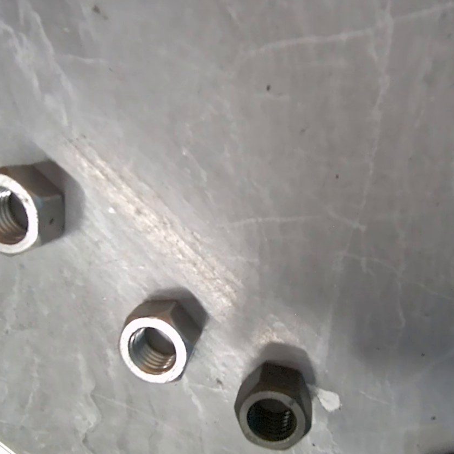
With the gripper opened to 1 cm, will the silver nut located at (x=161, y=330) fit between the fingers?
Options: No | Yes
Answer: No
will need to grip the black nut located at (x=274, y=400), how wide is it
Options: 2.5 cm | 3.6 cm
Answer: 2.5 cm
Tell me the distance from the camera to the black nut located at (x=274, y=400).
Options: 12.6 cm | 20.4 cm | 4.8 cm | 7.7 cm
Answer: 12.6 cm
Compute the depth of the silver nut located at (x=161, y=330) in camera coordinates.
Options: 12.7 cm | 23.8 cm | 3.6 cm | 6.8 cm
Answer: 12.7 cm
